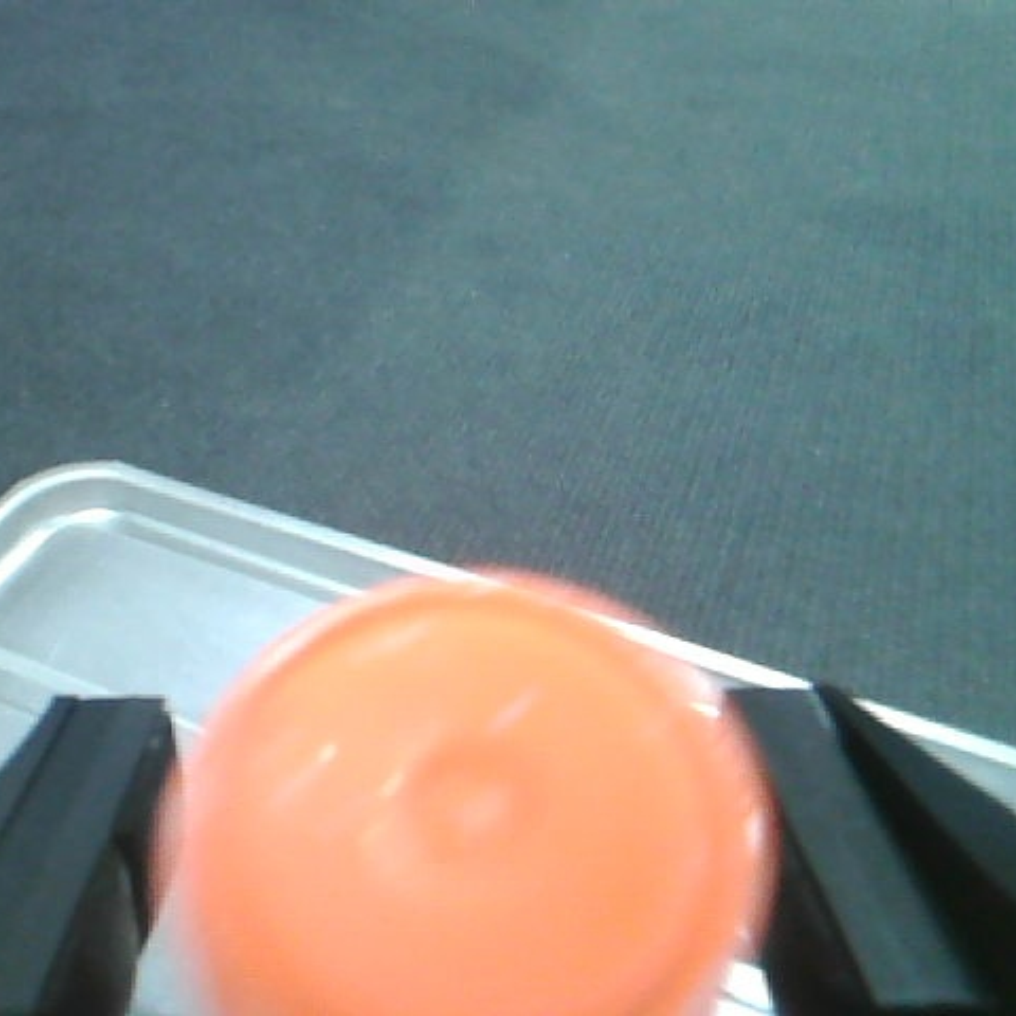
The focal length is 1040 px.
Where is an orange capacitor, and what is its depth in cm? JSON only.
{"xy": [464, 803], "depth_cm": 8.3}
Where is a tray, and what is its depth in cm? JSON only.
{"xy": [113, 581], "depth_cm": 20.3}
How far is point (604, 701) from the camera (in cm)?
8.9
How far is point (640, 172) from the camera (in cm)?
36.0
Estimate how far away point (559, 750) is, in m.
0.086
